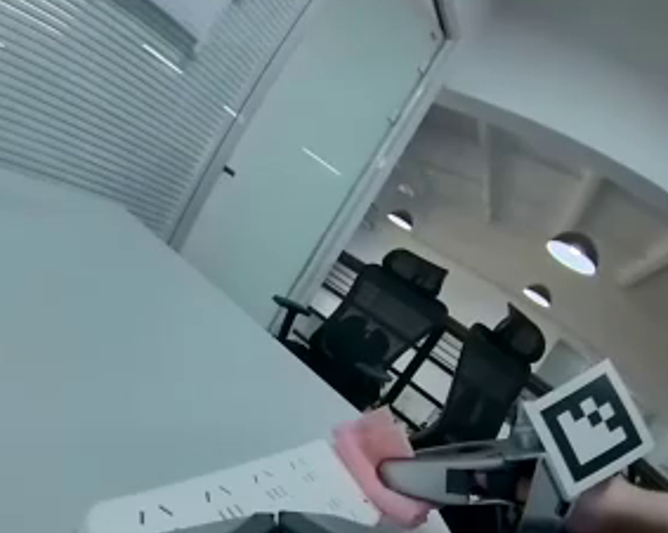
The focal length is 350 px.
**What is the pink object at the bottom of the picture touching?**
It is against the end of a long white object with dark slots and held by the gripper.

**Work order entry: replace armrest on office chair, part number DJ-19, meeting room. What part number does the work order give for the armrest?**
DJ-19

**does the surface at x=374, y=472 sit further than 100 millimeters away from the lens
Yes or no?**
Yes.

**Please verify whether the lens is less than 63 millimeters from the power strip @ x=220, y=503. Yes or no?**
No.

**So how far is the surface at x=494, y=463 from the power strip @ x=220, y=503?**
~182 millimeters.

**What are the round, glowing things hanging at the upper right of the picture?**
They are ceiling lamps with dark shades.

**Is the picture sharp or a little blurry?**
The picture is a little soft and blurry.

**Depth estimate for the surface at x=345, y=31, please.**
~1537 millimeters.

